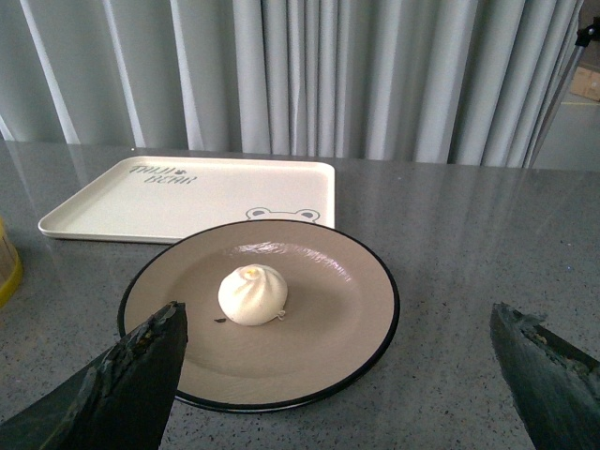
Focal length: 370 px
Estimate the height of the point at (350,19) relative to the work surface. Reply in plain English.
It's 9 in up.
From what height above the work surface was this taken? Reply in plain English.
It's 10 in up.
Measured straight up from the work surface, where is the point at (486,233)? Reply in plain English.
It's 0 in up.
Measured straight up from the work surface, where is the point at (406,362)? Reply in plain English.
It's 0 in up.
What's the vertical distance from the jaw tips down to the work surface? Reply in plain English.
I'd estimate 7 in.
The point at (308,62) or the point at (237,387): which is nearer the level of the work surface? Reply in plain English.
The point at (237,387) is lower.
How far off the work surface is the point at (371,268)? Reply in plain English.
Its height is 2 in.
